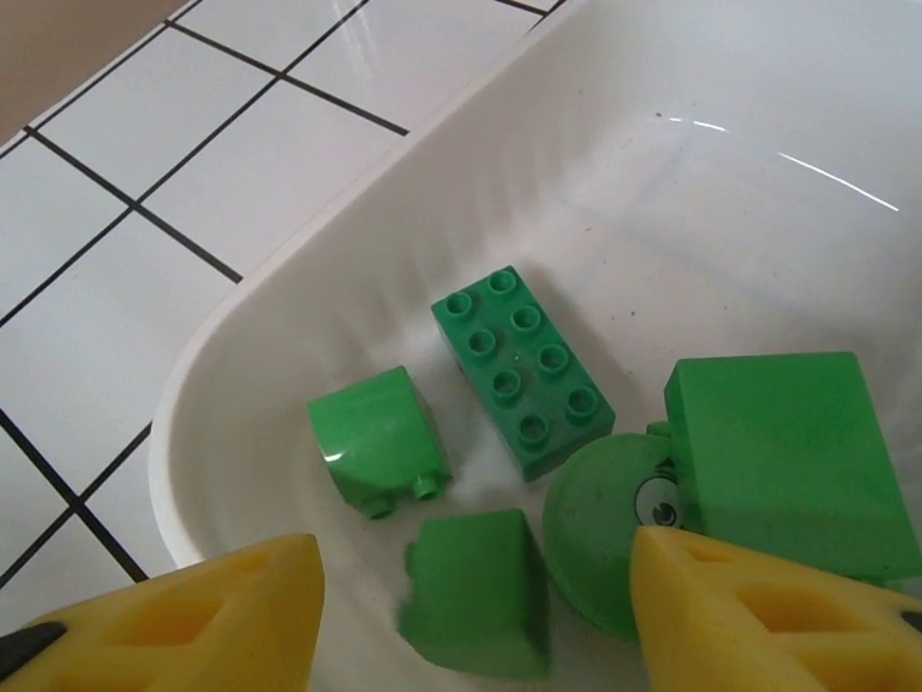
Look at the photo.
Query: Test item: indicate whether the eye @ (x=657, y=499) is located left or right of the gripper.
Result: Relative to my fingers, the eye @ (x=657, y=499) is on my right.
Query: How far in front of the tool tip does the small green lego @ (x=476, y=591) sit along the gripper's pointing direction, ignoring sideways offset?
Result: Looking down the gripper's axis, the fingertips are behind the small green lego @ (x=476, y=591) by 1.5cm.
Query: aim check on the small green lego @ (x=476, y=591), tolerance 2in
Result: yes
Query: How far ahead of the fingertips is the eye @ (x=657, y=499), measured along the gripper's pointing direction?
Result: The fingertips would draw level with the eye @ (x=657, y=499) after a forward move of 1.8cm.
